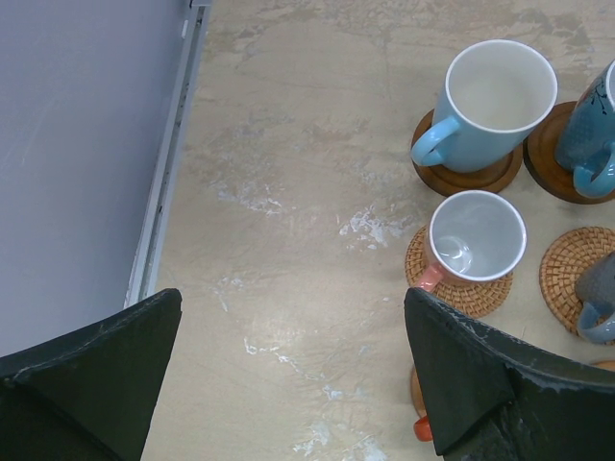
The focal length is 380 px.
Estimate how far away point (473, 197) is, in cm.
28.3
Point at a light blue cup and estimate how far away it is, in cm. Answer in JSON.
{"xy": [498, 91], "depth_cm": 32.6}
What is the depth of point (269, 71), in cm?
44.0
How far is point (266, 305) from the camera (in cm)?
36.8
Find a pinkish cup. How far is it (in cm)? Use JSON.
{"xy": [477, 234], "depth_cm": 32.6}
